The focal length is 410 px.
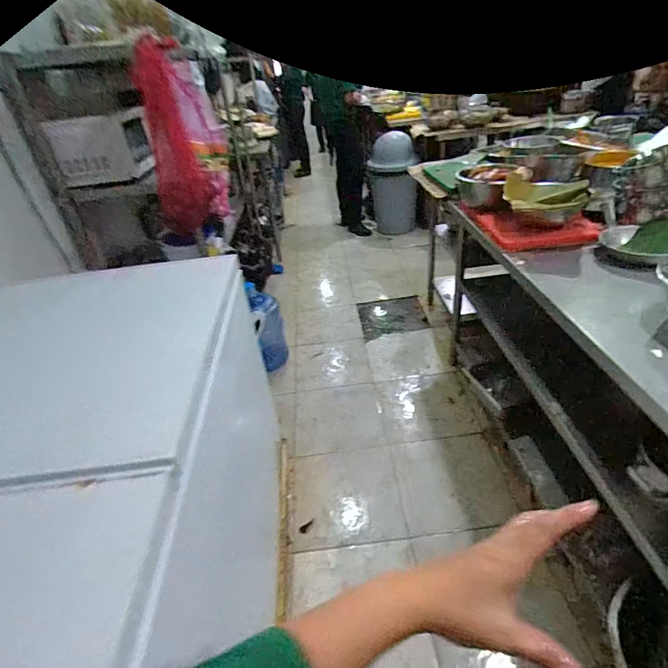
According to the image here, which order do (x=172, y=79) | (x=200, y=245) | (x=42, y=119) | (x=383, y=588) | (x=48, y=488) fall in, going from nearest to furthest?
1. (x=383, y=588)
2. (x=48, y=488)
3. (x=172, y=79)
4. (x=200, y=245)
5. (x=42, y=119)

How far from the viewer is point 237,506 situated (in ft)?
3.873

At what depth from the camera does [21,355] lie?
2.999 ft

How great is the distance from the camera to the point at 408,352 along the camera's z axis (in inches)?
91.39

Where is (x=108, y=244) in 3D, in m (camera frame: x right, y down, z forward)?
(-1.215, -0.481, 2.190)

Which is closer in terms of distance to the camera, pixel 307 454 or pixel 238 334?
pixel 238 334

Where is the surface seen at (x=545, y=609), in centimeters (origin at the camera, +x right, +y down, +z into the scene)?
(61.9, 80.7, 119.4)

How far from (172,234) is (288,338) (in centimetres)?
94.9

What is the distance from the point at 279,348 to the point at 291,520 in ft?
3.005

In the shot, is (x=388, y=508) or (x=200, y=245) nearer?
(x=388, y=508)

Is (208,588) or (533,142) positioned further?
(533,142)

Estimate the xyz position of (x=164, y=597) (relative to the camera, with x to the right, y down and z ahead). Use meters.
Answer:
(-0.397, 0.617, 0.953)

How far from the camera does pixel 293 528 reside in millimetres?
1501

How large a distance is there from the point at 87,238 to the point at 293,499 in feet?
5.313

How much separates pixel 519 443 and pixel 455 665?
72.3cm

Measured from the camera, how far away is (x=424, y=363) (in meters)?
2.198

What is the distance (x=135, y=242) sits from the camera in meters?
2.367

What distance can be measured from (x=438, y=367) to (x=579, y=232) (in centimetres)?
102.4

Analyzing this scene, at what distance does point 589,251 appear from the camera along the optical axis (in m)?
1.186

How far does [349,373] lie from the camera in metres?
2.456

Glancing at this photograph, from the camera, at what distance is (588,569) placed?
1.127 m

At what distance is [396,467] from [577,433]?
73.3cm

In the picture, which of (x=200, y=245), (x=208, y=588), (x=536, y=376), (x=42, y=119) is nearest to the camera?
(x=208, y=588)
